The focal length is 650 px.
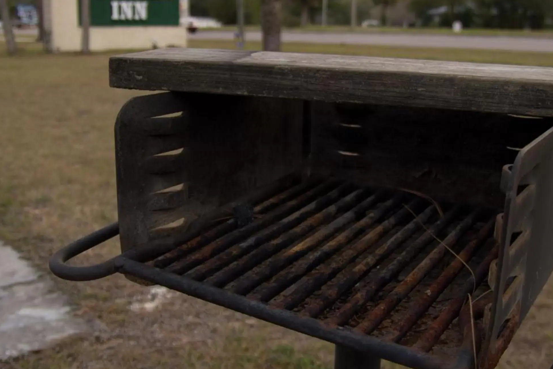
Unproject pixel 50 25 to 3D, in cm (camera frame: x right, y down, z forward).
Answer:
(-659, -464, 1896)

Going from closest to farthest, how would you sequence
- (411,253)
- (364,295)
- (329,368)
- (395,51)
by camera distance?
(364,295) → (411,253) → (329,368) → (395,51)

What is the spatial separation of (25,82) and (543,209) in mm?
12176

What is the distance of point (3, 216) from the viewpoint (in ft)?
14.3

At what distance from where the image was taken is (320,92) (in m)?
1.10

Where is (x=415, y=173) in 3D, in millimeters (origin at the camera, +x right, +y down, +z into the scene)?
(385, -31, 1787)

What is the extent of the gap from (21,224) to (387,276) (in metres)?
3.48

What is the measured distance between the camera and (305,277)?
1332 millimetres

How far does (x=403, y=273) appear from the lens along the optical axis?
1.43m

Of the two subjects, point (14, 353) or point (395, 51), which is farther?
point (395, 51)

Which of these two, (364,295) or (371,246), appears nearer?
(364,295)

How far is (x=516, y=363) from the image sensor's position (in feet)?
8.61

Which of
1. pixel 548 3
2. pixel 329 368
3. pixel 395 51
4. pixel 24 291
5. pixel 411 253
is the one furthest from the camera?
pixel 548 3

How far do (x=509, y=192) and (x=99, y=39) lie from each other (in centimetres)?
2037

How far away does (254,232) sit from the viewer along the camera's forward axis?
4.99ft

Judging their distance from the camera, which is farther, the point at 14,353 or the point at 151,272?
the point at 14,353

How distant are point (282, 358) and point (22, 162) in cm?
400

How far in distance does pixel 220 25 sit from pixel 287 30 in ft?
47.2

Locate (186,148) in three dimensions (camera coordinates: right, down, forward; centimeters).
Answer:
(-20, -8, 145)

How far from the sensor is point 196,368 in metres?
2.62

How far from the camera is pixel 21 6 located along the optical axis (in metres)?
64.7

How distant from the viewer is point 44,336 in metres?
2.85

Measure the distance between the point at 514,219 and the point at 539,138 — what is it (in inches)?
5.9
